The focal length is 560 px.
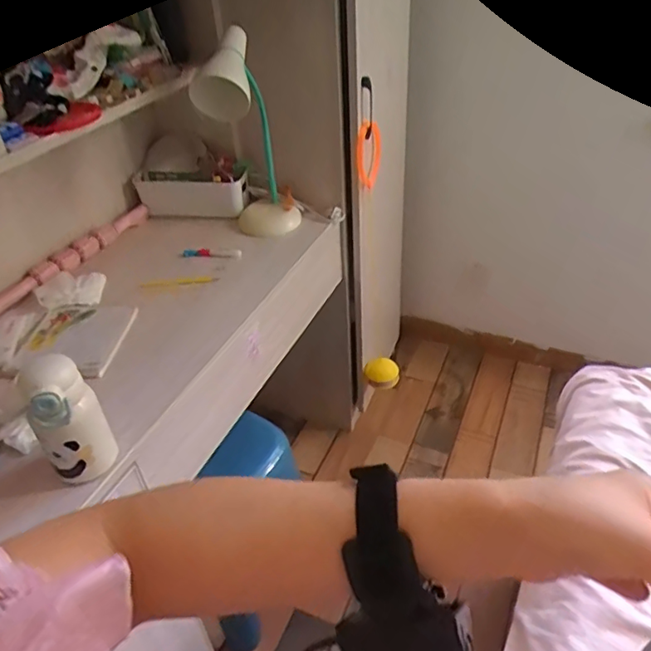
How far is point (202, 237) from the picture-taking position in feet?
3.997

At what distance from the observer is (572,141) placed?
207.2 cm

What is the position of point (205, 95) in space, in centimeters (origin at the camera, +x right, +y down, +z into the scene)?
(-21.3, -40.8, 98.8)

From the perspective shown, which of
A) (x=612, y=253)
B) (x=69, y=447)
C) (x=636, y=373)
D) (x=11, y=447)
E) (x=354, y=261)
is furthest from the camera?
(x=612, y=253)

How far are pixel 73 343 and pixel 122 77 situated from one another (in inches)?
18.00

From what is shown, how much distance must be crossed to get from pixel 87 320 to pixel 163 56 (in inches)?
20.67

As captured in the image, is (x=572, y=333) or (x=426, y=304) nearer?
(x=426, y=304)

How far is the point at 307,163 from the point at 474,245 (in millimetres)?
1075

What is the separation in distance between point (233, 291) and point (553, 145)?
5.132 feet

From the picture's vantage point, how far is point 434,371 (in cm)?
192.7

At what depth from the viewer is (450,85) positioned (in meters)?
1.791

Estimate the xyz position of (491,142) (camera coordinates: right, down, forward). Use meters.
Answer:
(0.589, -0.651, 1.976)

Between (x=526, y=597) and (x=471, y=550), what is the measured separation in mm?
683

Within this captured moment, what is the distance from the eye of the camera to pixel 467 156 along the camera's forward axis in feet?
6.489

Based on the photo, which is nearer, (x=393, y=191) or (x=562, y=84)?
(x=393, y=191)

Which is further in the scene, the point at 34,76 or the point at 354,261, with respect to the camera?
the point at 354,261

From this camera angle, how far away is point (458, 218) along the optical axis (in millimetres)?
2078

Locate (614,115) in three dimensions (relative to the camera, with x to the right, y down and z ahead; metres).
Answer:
(1.064, -0.776, 2.051)

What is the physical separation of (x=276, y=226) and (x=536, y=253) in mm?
1523

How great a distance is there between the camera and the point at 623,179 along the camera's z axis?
219.4 cm

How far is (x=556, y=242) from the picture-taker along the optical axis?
2.334 m

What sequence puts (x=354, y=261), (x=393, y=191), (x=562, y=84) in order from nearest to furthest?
1. (x=354, y=261)
2. (x=393, y=191)
3. (x=562, y=84)

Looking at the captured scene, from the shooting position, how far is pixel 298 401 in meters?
1.723
